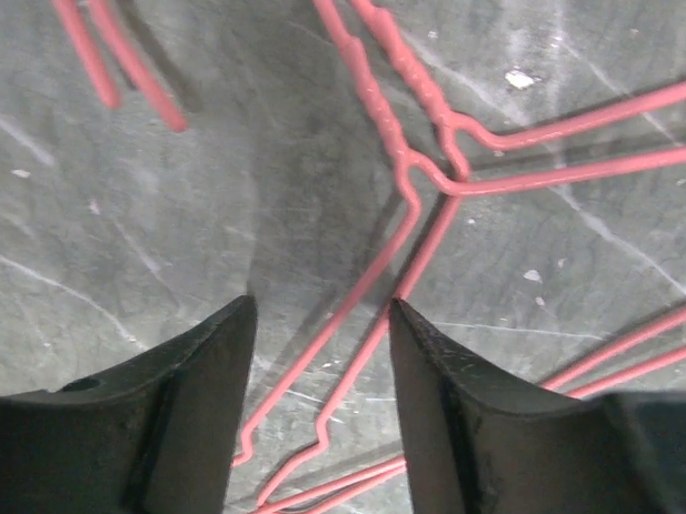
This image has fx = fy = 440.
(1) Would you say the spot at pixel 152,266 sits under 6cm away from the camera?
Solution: no
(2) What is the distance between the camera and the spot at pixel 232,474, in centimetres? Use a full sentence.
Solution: Seen from the camera, the spot at pixel 232,474 lies at a depth of 22.0cm.
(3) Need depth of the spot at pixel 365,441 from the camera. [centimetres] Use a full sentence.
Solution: The spot at pixel 365,441 is at a depth of 20.5cm.
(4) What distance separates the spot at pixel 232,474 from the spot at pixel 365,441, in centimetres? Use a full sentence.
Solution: The segment joining the spot at pixel 232,474 and the spot at pixel 365,441 has a length of 7.2cm.
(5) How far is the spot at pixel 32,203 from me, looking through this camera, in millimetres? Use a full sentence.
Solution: The spot at pixel 32,203 appears at a camera distance of 129mm.
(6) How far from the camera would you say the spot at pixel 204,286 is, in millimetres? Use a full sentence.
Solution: The spot at pixel 204,286 sits 149mm from the camera.
